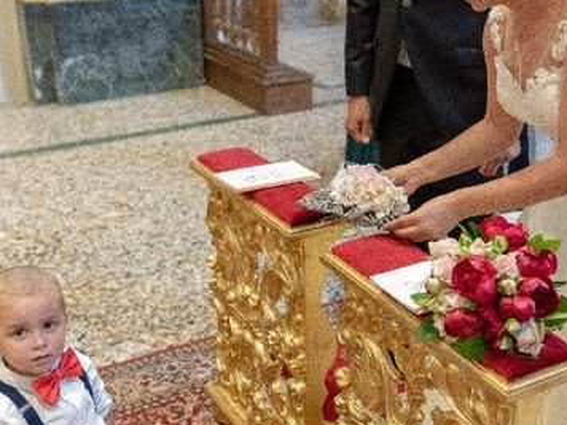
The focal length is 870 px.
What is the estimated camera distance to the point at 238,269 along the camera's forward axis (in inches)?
95.5

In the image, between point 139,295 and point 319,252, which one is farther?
point 139,295

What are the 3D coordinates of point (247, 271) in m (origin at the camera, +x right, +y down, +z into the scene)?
(-0.10, 0.16, 2.38)

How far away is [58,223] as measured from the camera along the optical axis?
435 centimetres

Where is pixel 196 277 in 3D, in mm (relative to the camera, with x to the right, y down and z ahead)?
(-370, 280, 3736)

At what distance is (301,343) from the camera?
7.03ft

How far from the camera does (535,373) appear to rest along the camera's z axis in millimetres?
1334

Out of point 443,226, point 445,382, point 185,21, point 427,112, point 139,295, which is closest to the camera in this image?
point 445,382

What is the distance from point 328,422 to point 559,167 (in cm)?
93

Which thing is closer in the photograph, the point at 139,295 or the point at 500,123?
the point at 500,123

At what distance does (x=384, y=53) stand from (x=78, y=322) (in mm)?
1555

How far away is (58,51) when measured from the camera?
639cm

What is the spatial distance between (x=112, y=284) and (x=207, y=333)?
2.02 ft

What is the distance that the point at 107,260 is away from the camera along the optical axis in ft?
12.9

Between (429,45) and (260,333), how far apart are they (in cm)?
107

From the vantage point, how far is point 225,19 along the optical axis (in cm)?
664

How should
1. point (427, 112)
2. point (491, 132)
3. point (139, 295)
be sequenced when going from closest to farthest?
point (491, 132), point (427, 112), point (139, 295)

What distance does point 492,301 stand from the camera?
52.9 inches

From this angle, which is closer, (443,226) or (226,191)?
(443,226)

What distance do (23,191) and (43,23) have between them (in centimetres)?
202

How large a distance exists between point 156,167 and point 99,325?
188 cm

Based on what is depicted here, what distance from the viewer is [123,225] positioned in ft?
14.1

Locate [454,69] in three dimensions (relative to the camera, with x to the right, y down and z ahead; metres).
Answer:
(0.54, -0.46, 2.73)
